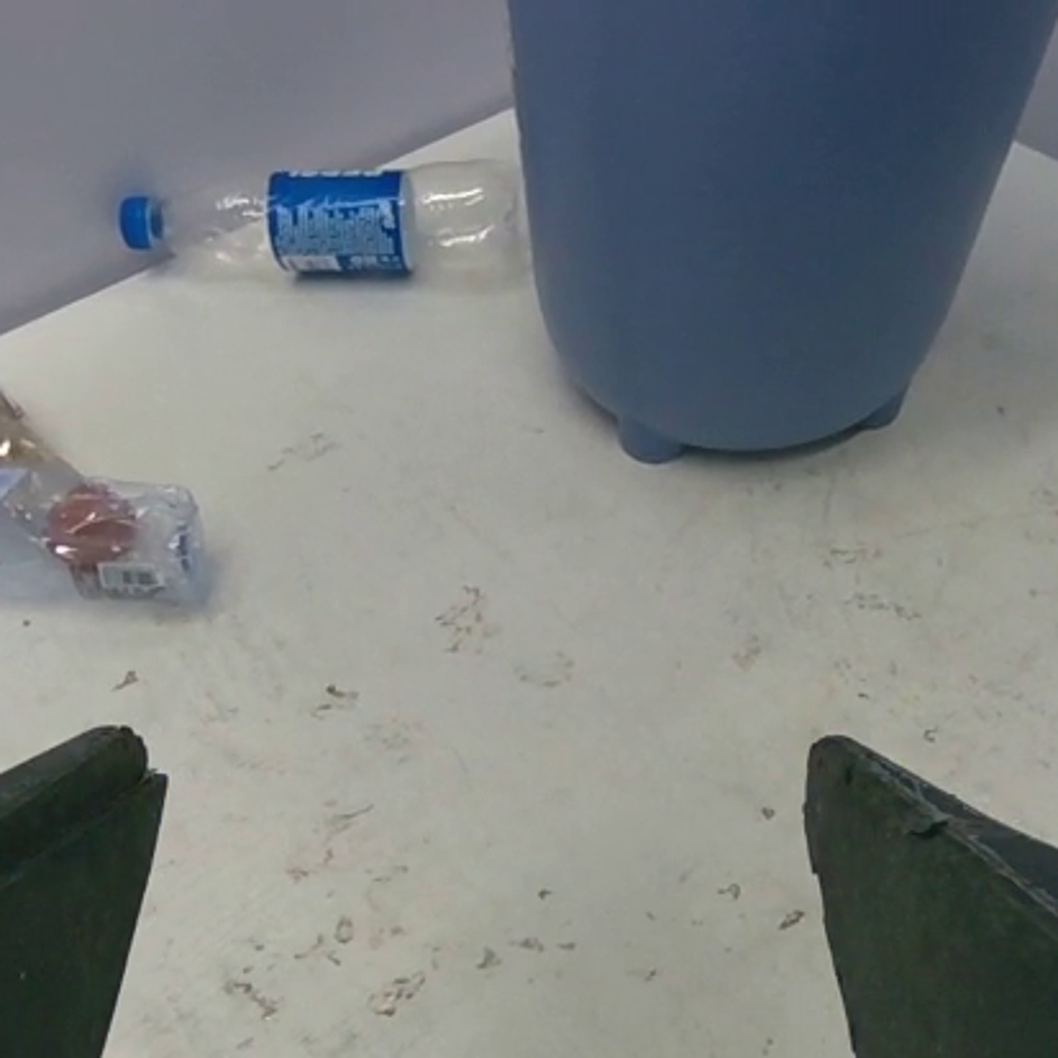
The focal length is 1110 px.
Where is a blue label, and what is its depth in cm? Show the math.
Position in the image: (339, 206)
Edges: (270, 222), (400, 222)
Size in pixels = 400 − 270 = 130 px
Physical size ≈ 7.4 cm
Depth = focal length × physical size ÷ size in pixels = 1110 × 7.4 ÷ 130 = 63.2 cm
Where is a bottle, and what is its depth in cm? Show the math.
Position in the image: (431, 219)
Edges: (321, 172), (321, 275)
Size in pixels = 275 − 172 = 103 px
Physical size ≈ 5.6 cm
Depth = focal length × physical size ÷ size in pixels = 1110 × 5.6 ÷ 103 = 60.3 cm
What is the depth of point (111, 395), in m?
0.61
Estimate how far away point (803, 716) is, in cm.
46.2
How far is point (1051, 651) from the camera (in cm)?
47.6
